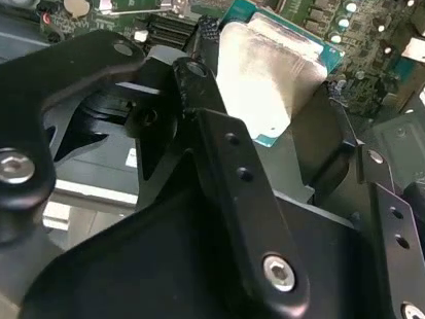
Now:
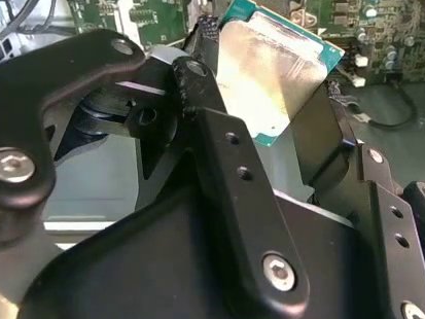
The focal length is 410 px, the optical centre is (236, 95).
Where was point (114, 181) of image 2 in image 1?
hidden
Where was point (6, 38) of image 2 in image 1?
out of view
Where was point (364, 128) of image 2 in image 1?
hidden
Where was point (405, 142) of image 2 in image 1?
hidden
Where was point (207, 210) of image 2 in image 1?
on the gripper
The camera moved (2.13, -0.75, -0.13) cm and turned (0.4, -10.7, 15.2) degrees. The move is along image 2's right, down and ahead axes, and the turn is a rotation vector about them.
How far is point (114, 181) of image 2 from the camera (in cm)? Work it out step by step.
Match in image 1: hidden, so can't triangulate
Depth by eye ≈ 27.4 cm
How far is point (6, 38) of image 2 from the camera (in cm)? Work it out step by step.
Match in image 1: out of view, so can't triangulate
Depth by eye ≈ 34.1 cm
